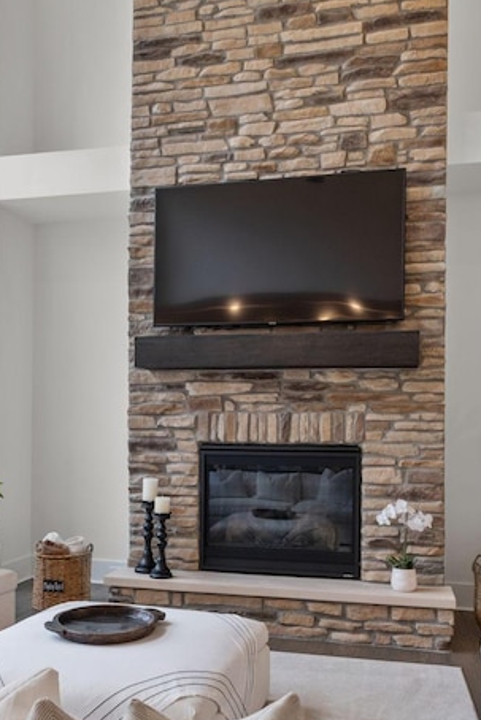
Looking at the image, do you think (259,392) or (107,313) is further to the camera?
(107,313)

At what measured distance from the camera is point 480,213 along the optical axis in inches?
210

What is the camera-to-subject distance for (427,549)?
4.43 meters

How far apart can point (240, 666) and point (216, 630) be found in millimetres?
244

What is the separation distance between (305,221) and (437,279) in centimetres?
85

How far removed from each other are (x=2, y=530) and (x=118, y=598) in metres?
1.39

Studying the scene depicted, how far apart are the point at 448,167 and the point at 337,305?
43.3 inches

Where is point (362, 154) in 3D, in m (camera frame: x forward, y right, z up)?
(4.74, 0.72, 1.20)

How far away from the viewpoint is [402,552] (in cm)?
439

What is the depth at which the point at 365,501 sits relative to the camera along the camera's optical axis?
14.9 ft

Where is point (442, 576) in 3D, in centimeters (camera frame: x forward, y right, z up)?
(437, 116, -125)

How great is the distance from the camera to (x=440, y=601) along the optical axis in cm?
411

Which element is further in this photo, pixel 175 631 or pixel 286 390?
pixel 286 390

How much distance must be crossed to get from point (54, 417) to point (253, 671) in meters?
3.52

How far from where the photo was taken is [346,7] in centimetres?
484

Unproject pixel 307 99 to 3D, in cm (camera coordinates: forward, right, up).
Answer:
(486, 40, 155)

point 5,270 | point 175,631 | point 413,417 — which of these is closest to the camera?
point 175,631

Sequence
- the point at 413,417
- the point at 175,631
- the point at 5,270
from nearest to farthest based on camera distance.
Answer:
the point at 175,631 → the point at 413,417 → the point at 5,270

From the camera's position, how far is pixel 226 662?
2.56 m

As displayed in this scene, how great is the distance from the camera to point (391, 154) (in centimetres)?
469

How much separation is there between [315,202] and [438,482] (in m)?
1.82

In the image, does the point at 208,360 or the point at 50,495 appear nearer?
the point at 208,360

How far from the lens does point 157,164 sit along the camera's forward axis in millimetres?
5087
